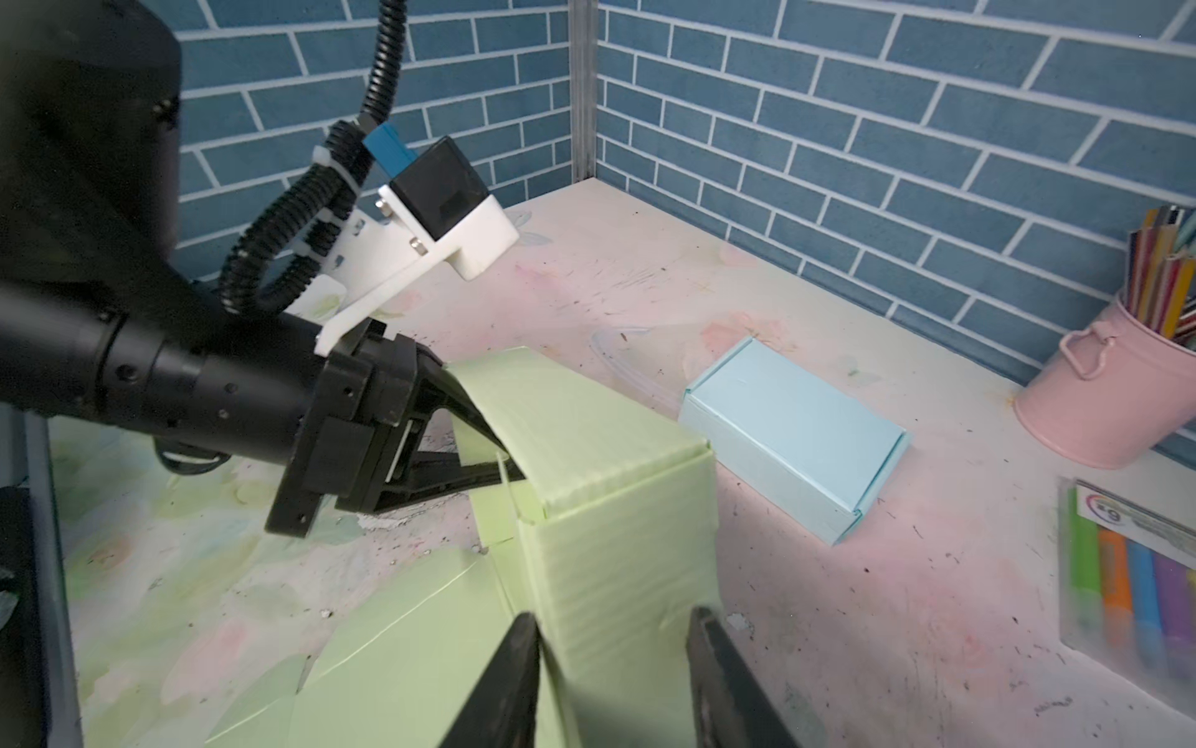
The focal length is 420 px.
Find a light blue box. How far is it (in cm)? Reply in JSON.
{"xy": [795, 437], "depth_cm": 32.9}
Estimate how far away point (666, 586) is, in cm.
9.2
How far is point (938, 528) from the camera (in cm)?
33.2
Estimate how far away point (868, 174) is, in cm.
49.0
